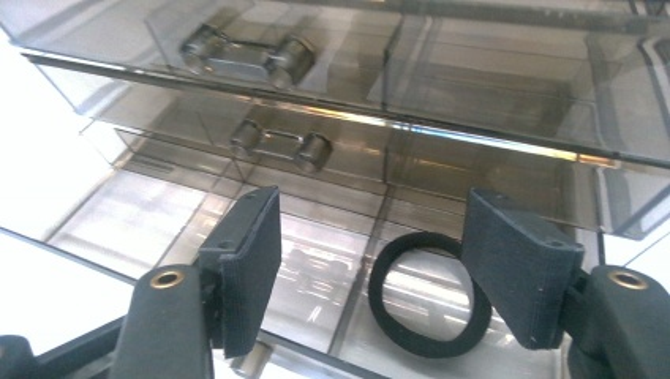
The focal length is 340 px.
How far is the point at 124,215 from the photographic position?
0.543ft

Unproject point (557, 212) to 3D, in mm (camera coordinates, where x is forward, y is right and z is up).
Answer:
(89, 58, -6)

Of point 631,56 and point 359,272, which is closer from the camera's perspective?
point 631,56

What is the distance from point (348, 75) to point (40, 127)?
9.04 inches

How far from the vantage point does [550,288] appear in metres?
0.066

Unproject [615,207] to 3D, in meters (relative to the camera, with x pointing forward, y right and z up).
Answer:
(0.094, 0.077, -0.005)

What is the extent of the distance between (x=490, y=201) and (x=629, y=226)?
0.049 metres

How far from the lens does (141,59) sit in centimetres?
11.3

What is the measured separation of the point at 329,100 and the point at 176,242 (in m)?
0.103

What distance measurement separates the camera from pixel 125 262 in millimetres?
150

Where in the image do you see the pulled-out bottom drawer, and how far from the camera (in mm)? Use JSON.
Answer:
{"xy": [305, 280], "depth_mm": 139}

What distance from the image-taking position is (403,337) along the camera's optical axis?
0.393 ft

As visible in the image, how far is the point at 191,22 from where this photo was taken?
0.307 ft

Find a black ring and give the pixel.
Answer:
(419, 311)

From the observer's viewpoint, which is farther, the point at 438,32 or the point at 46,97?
the point at 46,97

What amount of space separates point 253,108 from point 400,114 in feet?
0.159

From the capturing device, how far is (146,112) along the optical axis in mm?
137

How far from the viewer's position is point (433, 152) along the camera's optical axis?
0.330ft
